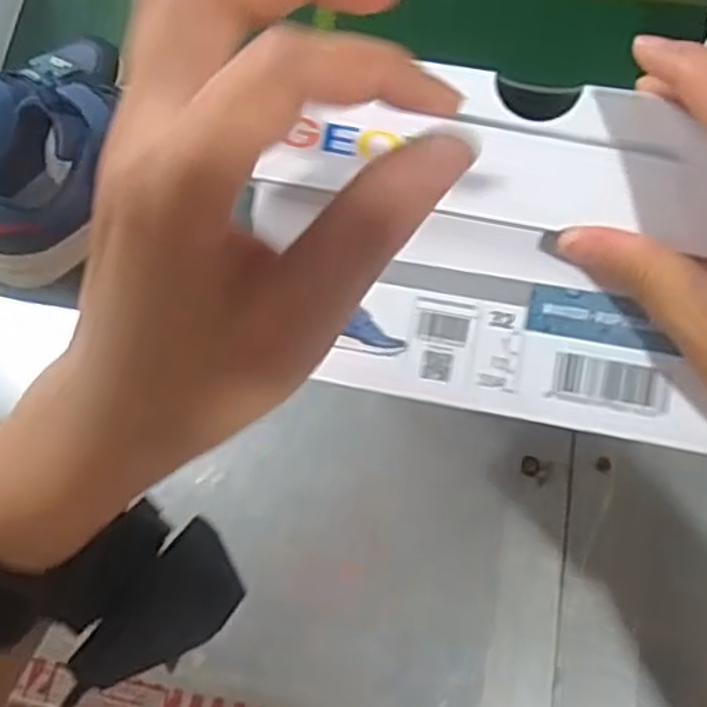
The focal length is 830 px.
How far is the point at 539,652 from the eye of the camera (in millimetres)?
485

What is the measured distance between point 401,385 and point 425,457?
0.762 feet

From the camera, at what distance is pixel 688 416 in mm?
277

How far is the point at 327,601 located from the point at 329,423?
102mm

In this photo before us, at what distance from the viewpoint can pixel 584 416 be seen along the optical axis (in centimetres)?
28.5

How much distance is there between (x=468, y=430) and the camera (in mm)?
522

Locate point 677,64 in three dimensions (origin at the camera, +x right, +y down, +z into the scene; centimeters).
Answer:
(9.3, -8.4, 23.2)

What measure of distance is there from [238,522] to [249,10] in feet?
1.232

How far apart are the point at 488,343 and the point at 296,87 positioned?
0.132m

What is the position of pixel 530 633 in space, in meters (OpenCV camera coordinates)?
(0.098, 0.151, 0.488)

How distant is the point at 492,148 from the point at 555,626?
31.5 centimetres

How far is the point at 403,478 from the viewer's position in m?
0.515

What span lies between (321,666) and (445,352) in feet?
0.871

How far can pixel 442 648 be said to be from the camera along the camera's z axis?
48.5cm

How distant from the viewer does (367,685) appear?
482mm

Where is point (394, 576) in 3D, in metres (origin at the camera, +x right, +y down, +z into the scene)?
(0.023, 0.124, 0.499)

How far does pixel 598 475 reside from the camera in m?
0.516

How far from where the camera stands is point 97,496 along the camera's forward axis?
0.226 meters
